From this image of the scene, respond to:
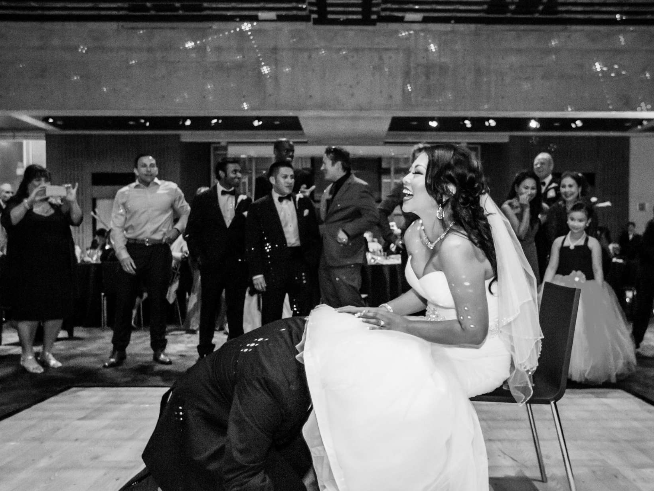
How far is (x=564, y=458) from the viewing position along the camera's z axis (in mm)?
2402

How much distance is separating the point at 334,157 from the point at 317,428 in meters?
3.14

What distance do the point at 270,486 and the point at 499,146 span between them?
13098 millimetres

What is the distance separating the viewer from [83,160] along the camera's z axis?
14.5m

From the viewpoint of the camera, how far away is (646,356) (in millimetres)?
6345

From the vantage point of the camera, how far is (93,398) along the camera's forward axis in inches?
182

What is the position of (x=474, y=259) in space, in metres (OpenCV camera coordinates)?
(0.47, 0.04, 2.34)

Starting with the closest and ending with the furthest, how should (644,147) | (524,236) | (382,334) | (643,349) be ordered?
(382,334)
(524,236)
(643,349)
(644,147)

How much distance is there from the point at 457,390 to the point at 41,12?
20.9 ft

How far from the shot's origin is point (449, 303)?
8.21ft

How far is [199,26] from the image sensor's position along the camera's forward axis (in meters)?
7.29

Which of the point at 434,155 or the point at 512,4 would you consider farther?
the point at 512,4

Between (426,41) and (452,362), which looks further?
(426,41)

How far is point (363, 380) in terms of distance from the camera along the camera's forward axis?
2.14 meters

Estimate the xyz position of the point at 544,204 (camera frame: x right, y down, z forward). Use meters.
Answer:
(1.69, -0.32, 5.74)

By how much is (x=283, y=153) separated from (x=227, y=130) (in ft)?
29.6

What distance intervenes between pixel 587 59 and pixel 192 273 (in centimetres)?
460

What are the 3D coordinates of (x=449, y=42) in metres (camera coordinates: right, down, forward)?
(1.18, -1.95, 7.21)

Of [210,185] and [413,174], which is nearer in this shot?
[413,174]

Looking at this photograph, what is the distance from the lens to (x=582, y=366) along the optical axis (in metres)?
4.94

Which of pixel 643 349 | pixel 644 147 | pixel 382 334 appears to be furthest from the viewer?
pixel 644 147

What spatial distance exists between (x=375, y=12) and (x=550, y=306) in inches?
191

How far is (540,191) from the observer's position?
5.69 m
